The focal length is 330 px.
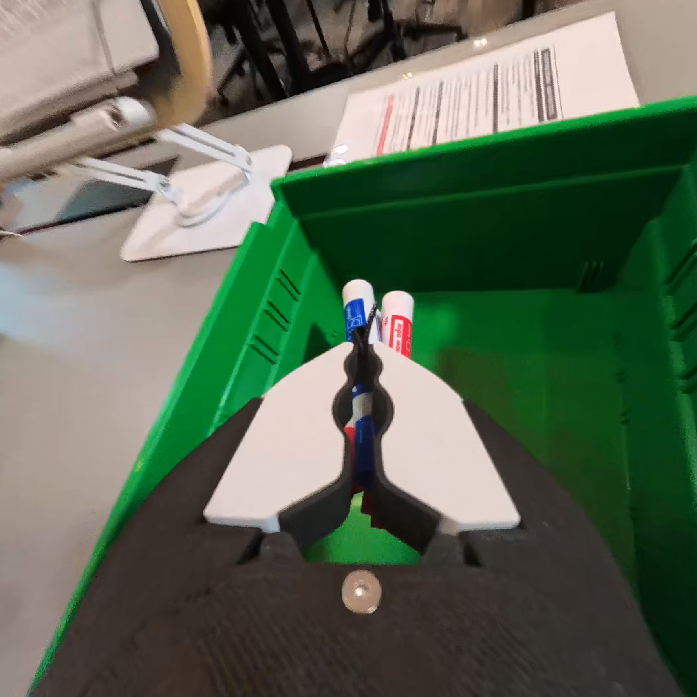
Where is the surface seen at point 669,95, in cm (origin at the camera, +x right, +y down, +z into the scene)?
(25.3, -19.8, 25.8)

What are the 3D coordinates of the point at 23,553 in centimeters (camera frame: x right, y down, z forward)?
(-26.3, 16.8, 27.1)

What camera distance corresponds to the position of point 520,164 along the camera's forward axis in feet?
0.520

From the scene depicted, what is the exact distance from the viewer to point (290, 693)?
0.039 metres

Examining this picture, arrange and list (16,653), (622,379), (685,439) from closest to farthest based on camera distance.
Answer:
(685,439), (622,379), (16,653)

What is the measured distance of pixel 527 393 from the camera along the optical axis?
7.41 inches

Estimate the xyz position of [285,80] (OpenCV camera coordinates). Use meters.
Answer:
(-0.413, -1.777, 2.318)

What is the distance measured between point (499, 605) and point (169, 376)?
1.065 feet

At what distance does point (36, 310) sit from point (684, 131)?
2.148 ft

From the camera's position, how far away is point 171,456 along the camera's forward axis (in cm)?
14.6

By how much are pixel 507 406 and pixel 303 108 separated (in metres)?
0.492

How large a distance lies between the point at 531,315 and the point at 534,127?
106 mm

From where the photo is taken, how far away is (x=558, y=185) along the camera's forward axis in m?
0.160

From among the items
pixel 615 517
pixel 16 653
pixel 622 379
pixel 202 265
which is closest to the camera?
pixel 615 517

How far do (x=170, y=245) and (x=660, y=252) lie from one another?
45.9 centimetres

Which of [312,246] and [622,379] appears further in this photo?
[312,246]

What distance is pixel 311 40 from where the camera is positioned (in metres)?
2.504

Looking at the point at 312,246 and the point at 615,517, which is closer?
the point at 615,517

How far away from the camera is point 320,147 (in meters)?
0.413

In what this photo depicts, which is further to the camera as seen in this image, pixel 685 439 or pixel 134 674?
pixel 685 439

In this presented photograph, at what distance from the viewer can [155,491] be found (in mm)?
70

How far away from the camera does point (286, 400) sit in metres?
0.095

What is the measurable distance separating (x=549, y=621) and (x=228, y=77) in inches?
129.49
